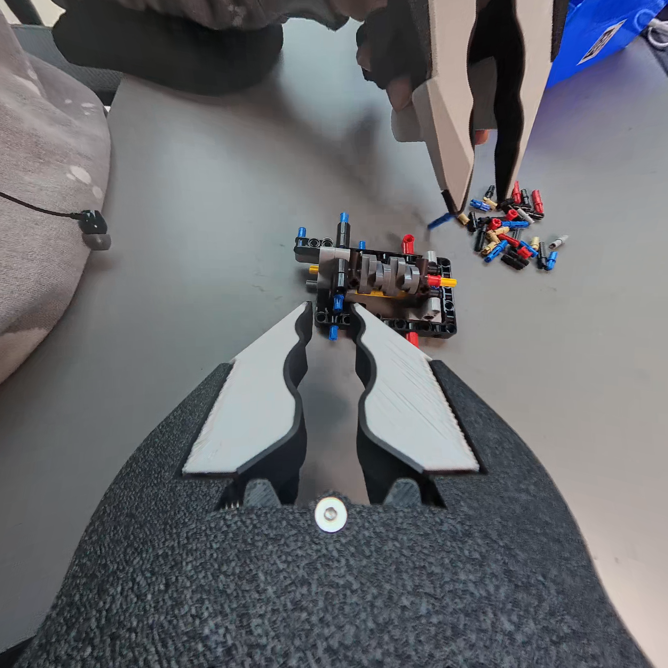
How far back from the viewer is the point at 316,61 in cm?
26.2

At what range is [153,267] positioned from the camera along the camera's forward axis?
0.567 ft

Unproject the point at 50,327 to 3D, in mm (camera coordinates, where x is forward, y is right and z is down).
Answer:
(148, -150, -3)

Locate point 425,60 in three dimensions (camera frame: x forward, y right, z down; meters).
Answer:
(0.127, 0.041, -0.124)

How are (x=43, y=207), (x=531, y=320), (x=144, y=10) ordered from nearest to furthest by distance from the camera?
(x=43, y=207) < (x=531, y=320) < (x=144, y=10)

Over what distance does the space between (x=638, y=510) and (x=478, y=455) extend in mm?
184

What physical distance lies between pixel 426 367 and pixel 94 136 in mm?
245

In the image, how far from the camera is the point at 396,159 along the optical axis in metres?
0.233

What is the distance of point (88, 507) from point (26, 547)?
2.5 cm

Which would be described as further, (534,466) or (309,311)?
(309,311)

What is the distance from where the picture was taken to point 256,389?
3.30 inches

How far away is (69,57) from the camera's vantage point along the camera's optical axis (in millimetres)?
226

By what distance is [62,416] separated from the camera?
0.459ft

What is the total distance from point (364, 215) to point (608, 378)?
20.0 centimetres

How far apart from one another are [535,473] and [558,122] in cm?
37.0

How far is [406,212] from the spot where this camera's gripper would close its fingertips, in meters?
0.115

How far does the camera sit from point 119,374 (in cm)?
15.0

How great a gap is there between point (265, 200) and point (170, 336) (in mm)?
115

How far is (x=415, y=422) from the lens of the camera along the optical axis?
0.242 feet

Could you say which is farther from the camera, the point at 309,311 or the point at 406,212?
the point at 406,212

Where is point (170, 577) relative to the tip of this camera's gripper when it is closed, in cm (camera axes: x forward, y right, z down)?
(-10.9, -2.6, 5.3)

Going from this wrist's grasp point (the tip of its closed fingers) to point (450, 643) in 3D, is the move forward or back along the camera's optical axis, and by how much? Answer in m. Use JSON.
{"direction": "back", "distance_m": 0.114}

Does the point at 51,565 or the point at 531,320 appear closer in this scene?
the point at 51,565

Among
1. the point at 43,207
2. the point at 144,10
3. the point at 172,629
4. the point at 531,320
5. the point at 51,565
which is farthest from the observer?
the point at 144,10

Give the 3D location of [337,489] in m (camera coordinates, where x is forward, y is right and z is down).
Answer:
(0.145, 0.002, 0.080)

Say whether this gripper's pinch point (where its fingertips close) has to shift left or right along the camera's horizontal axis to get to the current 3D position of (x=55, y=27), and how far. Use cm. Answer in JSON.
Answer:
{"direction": "left", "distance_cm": 21.8}

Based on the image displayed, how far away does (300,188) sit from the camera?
0.686ft
